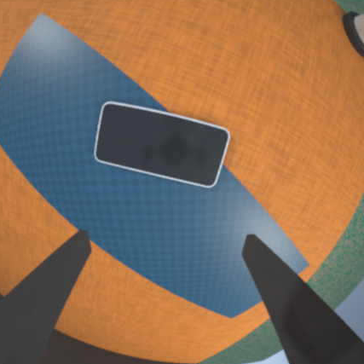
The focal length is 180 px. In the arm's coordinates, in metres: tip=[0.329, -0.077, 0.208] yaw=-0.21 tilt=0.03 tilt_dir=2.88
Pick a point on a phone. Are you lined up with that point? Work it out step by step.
Phone: pixel (160, 143)
Where the gripper would land: (171, 181)
Error right in the picture ≈ -0.011 m
Error up in the picture ≈ 0.044 m
Picture right, in the arm's axes = (cos(yaw), sin(yaw)) = (cos(-0.21), sin(-0.21)) = (0.978, -0.208)
Picture up, in the arm's axes = (-sin(yaw), cos(yaw)) = (0.208, 0.978)
Move = error right × picture right + error up × picture up = -0.011 × (0.978, -0.208) + 0.044 × (0.208, 0.978) = (-0.002, 0.045) m
New position = tip + move = (0.329, -0.077) + (-0.002, 0.045) = (0.327, -0.032) m
Length of the move = √((-0.002)² + 0.045²) = 0.045 m
Lined up (within 0.02 m)? 0.045 ≥ 0.02, so no
